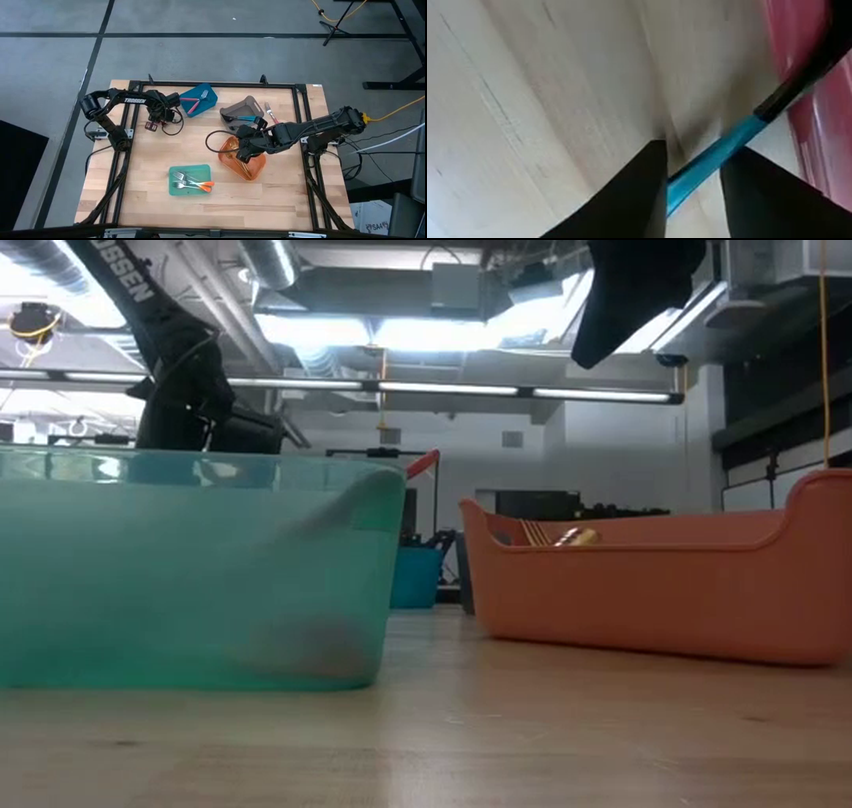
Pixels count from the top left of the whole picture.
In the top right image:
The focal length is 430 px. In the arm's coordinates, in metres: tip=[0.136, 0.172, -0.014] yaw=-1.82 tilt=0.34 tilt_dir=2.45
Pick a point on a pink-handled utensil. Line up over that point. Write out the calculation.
Pink-handled utensil: pixel (822, 92)
Spot straight below the gripper: (693, 156)
Offset right in the picture ≈ 0.026 m
Offset up in the picture ≈ 0.026 m
Picture right, in the arm's axes = (cos(yaw), sin(yaw)) = (cos(-1.82), sin(-1.82)) = (-0.247, -0.969)
Picture up, in the arm's axes = (-sin(yaw), cos(yaw)) = (0.969, -0.247)
Move = offset right · picture right + offset up · picture up = 0.026 · (-0.247, -0.969) + 0.026 · (0.969, -0.247) = (0.019, -0.032) m
New position = tip + move = (0.136, 0.172) + (0.019, -0.032) = (0.155, 0.140) m
Distance to move = √(0.019² + (-0.032)²) = 0.037 m
Lined up before moving (within 0.02 m)? 0.037 ≥ 0.02, so no
